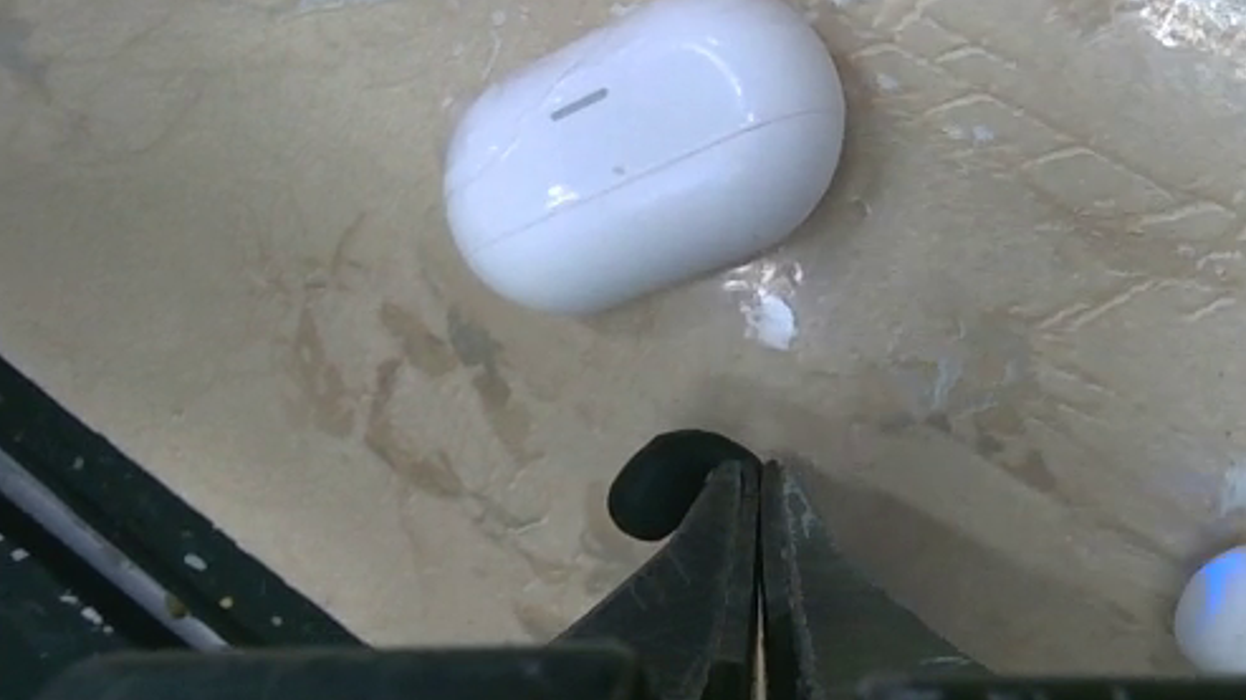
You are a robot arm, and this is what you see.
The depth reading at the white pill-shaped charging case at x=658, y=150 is 140 mm.
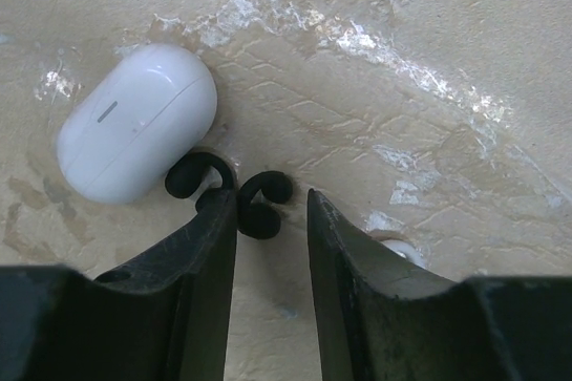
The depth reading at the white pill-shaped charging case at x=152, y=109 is 140 mm.
